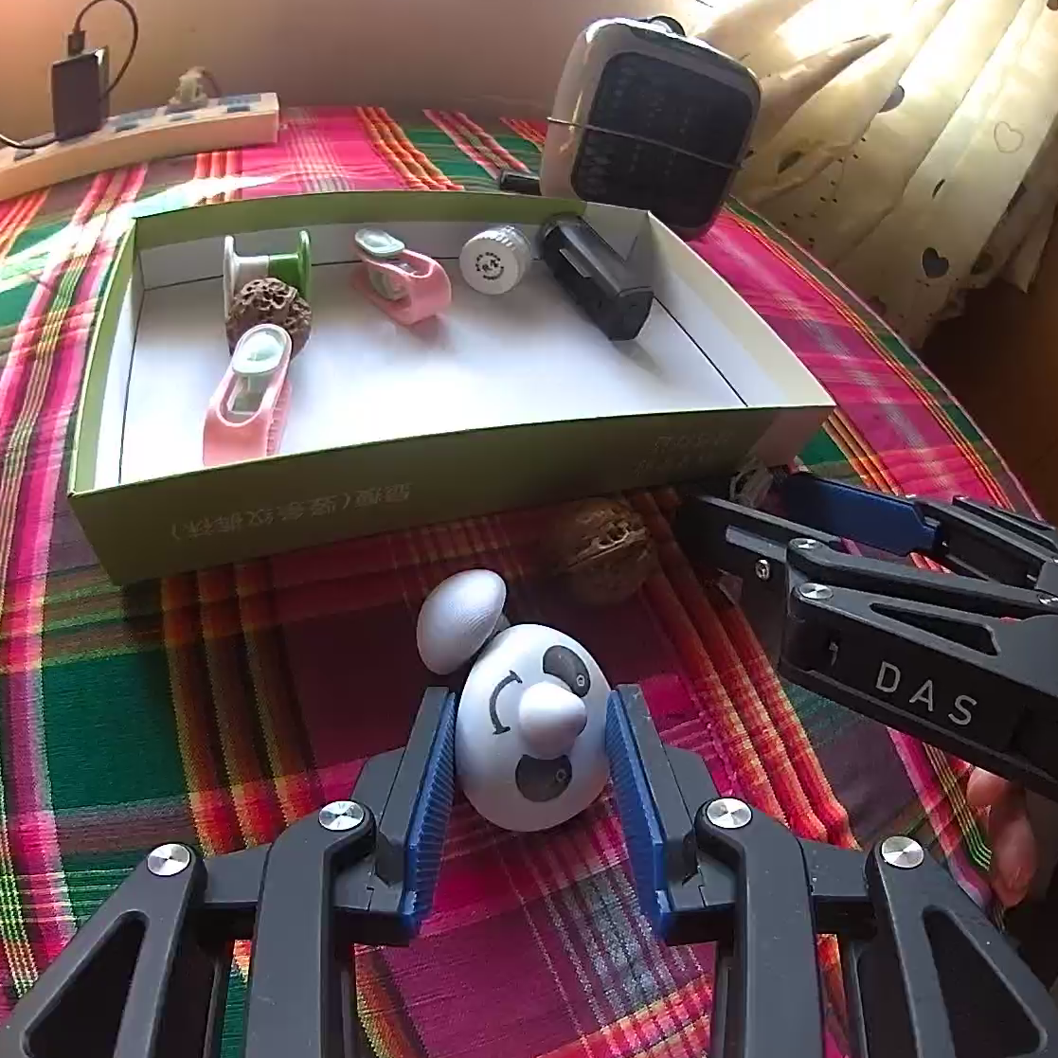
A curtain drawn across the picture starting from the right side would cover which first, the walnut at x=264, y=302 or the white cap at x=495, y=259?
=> the white cap
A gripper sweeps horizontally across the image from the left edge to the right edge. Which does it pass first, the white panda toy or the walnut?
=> the walnut
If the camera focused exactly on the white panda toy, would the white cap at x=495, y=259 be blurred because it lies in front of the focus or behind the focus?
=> behind the focus
